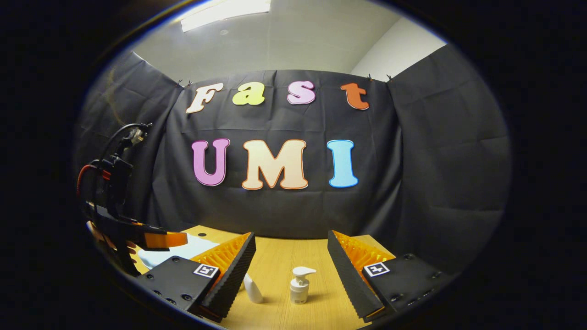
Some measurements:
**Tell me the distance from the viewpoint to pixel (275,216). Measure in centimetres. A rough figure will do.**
Estimated at 83 centimetres.

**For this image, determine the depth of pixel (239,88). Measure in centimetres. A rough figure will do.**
I'd estimate 96 centimetres.

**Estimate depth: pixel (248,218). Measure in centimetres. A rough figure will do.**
The camera is 84 centimetres from pixel (248,218).

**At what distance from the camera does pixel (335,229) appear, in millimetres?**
It's roughly 825 millimetres from the lens.

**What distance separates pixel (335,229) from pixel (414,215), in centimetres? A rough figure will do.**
Approximately 57 centimetres.

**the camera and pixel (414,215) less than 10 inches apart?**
No.

